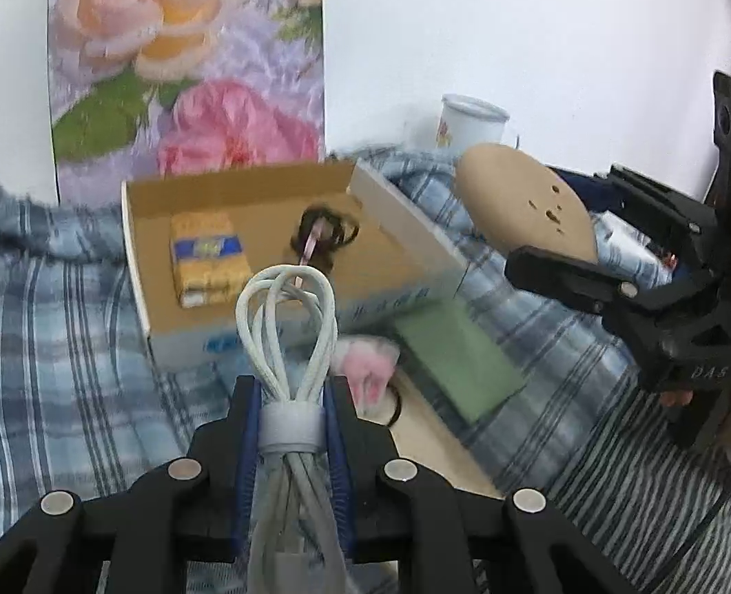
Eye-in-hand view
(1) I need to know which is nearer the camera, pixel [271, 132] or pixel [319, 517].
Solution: Pixel [319, 517] is nearer the lens.
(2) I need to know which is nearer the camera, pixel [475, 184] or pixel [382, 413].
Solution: Pixel [475, 184] is nearer the lens.
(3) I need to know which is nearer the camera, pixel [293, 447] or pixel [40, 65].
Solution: Pixel [293, 447] is nearer the lens.
